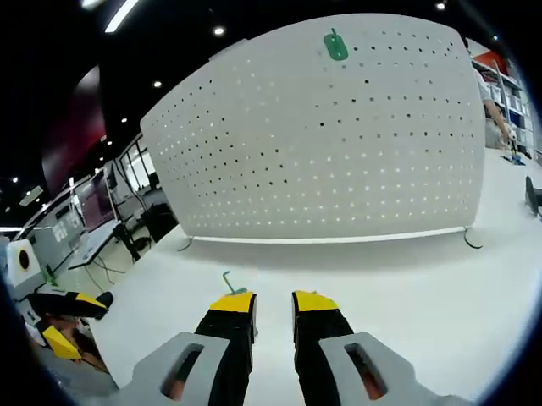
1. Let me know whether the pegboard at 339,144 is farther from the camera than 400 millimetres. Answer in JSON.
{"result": false}
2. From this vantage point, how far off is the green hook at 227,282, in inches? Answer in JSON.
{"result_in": 11.5}
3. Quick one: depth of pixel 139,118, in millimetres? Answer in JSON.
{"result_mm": 3318}
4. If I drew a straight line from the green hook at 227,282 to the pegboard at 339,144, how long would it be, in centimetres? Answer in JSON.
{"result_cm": 28.7}
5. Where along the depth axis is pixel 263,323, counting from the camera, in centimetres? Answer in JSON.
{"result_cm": 20.3}
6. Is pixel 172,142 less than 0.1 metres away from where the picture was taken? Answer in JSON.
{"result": false}
